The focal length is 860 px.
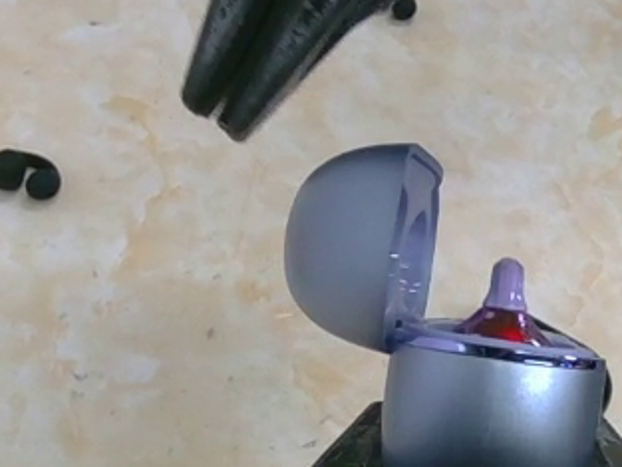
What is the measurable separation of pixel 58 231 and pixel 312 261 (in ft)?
0.956

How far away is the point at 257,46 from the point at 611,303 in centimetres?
29.3

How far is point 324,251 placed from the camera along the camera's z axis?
10.4 cm

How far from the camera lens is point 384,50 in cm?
46.5

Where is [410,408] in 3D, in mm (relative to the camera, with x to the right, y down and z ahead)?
(12, 20, 98)

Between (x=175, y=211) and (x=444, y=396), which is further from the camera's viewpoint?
(x=175, y=211)

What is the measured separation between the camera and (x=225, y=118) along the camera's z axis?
0.461 ft

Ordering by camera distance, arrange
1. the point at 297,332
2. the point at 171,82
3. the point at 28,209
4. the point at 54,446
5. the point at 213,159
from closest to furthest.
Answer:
the point at 54,446 → the point at 297,332 → the point at 28,209 → the point at 213,159 → the point at 171,82

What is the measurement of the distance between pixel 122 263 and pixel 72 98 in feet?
0.309

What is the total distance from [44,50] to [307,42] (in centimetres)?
33.7

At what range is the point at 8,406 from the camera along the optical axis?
330 millimetres

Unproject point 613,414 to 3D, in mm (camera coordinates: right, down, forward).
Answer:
(127, 76, 344)

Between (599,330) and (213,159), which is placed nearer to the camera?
(599,330)

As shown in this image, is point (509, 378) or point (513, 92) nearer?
point (509, 378)

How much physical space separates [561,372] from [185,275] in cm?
28.7

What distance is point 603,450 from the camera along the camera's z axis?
10.9cm

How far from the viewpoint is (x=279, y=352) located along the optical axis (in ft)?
1.153

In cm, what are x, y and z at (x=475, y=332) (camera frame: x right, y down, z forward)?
(1.9, 1.2, 9.9)

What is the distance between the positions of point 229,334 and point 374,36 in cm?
19.6

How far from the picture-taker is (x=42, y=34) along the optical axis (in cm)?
44.6

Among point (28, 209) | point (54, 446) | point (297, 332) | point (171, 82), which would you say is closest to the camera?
point (54, 446)

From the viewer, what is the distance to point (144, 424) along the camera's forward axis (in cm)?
33.0

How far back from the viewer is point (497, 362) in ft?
0.306
